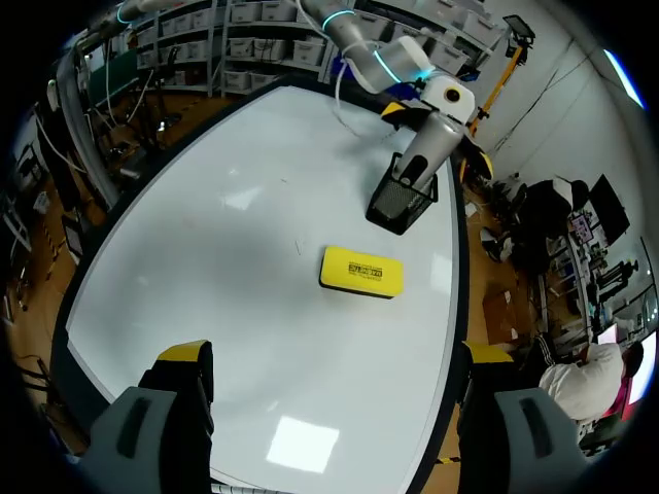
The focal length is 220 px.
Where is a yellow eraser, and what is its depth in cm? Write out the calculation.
Position in the image: (351, 272)
Endpoints: (323, 265), (402, 281)
Size in the image = √((402 − 323)² + (281 − 265)²) = 81 px
Actual size ≈ 10.8 cm
Distance from the camera = focal length × actual size ÷ size in the image = 220 × 10.8 ÷ 81 = 29.3 cm
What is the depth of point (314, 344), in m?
0.24
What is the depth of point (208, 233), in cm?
27.0
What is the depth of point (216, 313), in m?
0.23
